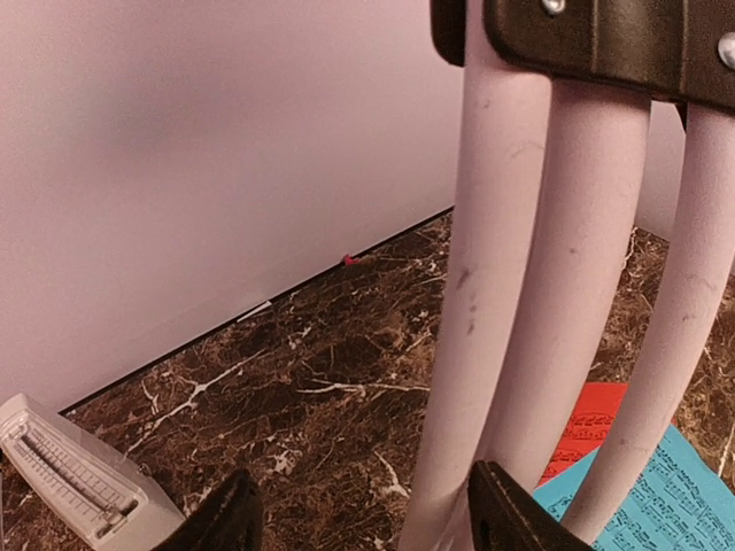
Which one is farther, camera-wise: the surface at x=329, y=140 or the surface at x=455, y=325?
The surface at x=329, y=140
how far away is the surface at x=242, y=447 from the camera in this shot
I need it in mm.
390mm
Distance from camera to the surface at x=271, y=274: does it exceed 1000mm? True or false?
False
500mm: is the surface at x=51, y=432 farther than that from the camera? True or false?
False
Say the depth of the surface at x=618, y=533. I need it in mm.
246mm
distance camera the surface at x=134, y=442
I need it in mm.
401mm
